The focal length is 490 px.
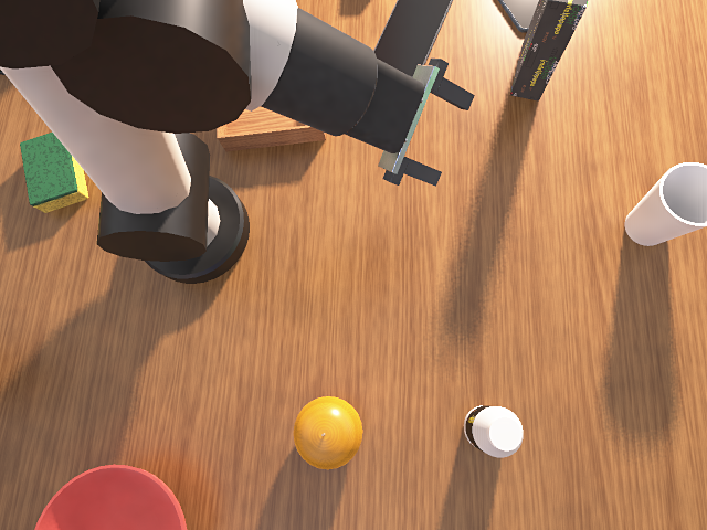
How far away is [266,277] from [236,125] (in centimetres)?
22.3

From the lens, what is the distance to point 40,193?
64.2cm

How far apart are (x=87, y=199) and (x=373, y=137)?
0.471 m

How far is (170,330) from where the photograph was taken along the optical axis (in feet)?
2.012

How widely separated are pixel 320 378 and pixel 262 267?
0.158m

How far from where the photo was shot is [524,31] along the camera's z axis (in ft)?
2.254

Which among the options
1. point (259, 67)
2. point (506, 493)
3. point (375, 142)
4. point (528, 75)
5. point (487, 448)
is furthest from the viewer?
point (528, 75)

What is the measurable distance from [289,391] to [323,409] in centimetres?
8.1

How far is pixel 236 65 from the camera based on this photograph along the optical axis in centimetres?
27.0

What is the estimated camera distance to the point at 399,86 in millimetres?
381

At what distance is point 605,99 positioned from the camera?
65.6 cm

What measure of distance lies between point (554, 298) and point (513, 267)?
6.0 cm

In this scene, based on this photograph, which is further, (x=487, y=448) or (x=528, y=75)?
(x=528, y=75)

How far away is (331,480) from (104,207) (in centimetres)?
38.1

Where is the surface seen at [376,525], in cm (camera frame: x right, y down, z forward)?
(2.5, 28.6, 54.0)

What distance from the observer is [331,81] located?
0.332 m

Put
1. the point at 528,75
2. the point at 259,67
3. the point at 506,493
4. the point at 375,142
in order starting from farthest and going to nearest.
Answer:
1. the point at 528,75
2. the point at 506,493
3. the point at 375,142
4. the point at 259,67

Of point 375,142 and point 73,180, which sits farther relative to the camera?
point 73,180

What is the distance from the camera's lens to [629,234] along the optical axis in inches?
23.73

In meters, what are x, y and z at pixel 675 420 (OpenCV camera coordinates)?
(0.359, 0.173, 0.547)

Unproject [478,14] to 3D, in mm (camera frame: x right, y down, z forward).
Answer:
(180, -359, 704)

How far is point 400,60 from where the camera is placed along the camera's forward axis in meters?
0.684

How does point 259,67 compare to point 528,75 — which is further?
point 528,75
